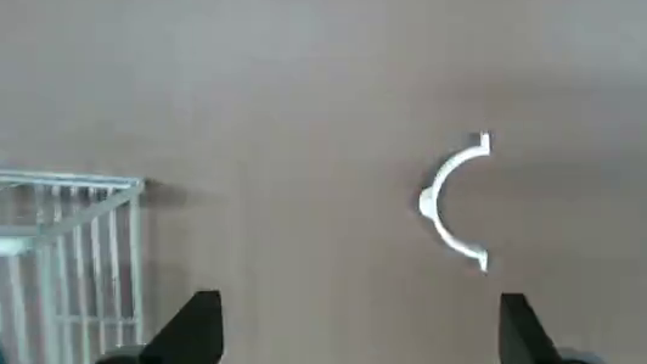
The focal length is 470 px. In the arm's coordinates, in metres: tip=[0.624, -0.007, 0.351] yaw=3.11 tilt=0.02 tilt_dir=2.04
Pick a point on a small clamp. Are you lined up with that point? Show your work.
Small clamp: pixel (429, 202)
Where the gripper would land: (383, 146)
Gap right in the image ≈ 0.049 m
Gap up in the image ≈ -0.061 m
Image right, in the arm's axes = (cos(yaw), sin(yaw)) = (cos(3.11), sin(3.11)) = (-1.000, 0.032)
Image up, in the arm's axes = (-sin(yaw), cos(yaw)) = (-0.032, -1.000)
Move = gap right × image right + gap up × image up = 0.049 × (-1.000, 0.032) + (-0.061) × (-0.032, -1.000) = (-0.047, 0.063) m
Target = tip + move = (0.624, -0.007) + (-0.047, 0.063) = (0.577, 0.056) m
Distance to move = √((-0.047)² + 0.063²) = 0.079 m
Lined up (within 0.02 m)? 0.079 ≥ 0.02, so no
